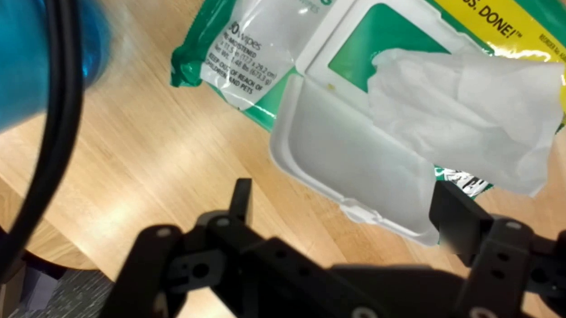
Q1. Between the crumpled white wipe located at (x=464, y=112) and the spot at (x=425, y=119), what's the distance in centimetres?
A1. 1.7 centimeters

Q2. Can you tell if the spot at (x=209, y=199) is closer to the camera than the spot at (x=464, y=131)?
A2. no

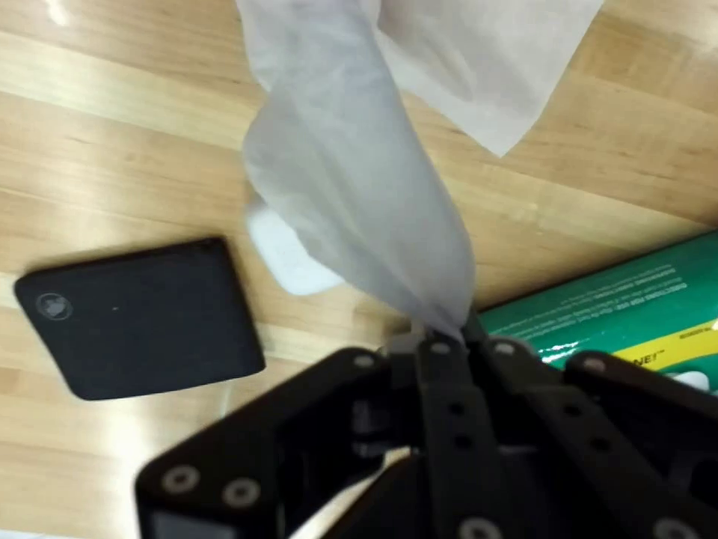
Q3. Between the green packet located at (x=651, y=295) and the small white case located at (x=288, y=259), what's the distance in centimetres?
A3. 18.4 centimeters

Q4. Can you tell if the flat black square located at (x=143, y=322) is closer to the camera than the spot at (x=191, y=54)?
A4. no

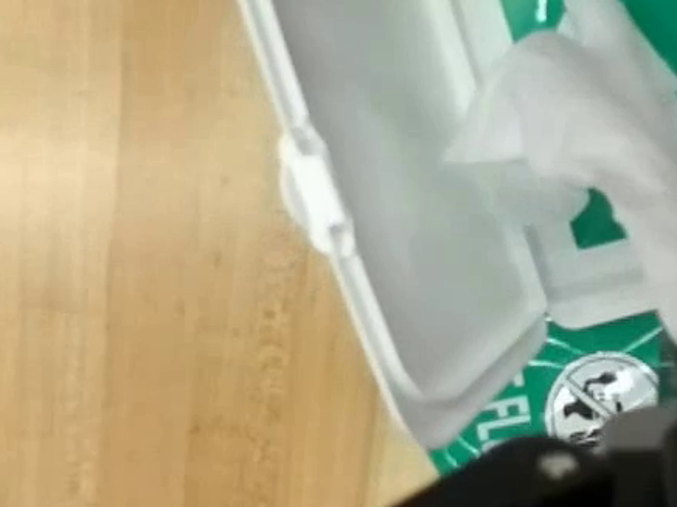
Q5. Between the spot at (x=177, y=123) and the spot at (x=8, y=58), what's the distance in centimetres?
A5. 5.0 centimeters

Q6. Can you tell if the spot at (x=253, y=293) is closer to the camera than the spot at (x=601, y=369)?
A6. no

